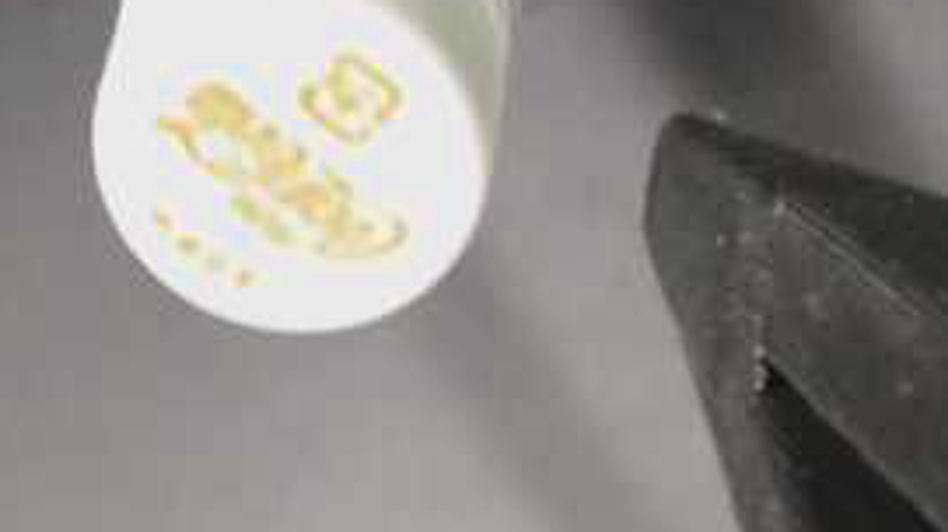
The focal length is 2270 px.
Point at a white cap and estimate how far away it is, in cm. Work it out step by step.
Pixel: (295, 117)
Endpoints: (109, 47), (499, 112)
Apparent size = sqrt((499 - 109)^2 + (112 - 47)^2) = 395 px
Actual size: about 3.1 cm
Distance from the camera = focal length * actual size / apparent size = 2270 * 3.1 / 395 = 17.8 cm
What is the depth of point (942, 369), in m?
0.105
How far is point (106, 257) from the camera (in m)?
0.434
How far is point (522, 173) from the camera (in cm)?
41.1
